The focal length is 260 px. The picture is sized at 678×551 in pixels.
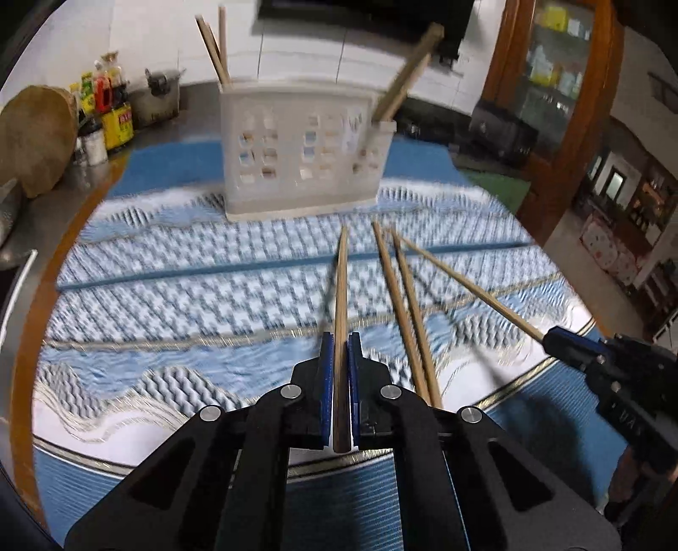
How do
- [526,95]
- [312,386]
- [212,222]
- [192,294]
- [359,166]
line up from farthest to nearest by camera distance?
[526,95] > [359,166] > [212,222] > [192,294] > [312,386]

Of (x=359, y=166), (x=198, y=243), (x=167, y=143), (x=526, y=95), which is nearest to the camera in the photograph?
(x=198, y=243)

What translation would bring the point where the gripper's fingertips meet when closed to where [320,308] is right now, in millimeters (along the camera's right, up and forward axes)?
(-17, 7, 77)

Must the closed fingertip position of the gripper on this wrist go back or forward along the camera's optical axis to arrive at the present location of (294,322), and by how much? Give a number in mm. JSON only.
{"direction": "forward", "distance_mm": 64}

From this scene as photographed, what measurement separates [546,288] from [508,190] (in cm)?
85.6

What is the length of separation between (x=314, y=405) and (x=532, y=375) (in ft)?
0.754

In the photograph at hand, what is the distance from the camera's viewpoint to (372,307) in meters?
0.217

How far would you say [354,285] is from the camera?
232 mm

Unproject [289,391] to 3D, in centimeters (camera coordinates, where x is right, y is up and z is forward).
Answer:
(-1.8, -3.9, 8.1)

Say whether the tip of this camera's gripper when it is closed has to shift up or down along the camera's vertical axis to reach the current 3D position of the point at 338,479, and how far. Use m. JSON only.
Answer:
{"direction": "down", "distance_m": 0.089}

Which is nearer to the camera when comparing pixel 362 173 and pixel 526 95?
pixel 362 173

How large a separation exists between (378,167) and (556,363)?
12.23 inches

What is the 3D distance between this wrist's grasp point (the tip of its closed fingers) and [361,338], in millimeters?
68

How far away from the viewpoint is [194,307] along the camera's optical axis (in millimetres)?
185

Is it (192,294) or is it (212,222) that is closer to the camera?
(192,294)

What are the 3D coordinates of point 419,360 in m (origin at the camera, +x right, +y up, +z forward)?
(0.059, -0.066, 0.187)

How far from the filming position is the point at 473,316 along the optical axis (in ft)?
0.750

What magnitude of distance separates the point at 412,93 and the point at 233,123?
46.60 inches

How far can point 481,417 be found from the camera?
0.207ft

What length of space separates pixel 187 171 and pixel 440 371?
417 mm

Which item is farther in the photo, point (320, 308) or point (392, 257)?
point (392, 257)

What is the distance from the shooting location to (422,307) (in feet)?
0.744

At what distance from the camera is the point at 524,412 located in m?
0.162

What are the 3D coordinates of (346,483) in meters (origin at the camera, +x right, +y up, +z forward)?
(0.003, -0.126, 0.120)

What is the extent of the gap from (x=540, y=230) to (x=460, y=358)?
4.212 ft

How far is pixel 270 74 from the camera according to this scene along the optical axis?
0.779 m

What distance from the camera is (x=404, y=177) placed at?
41.1 cm
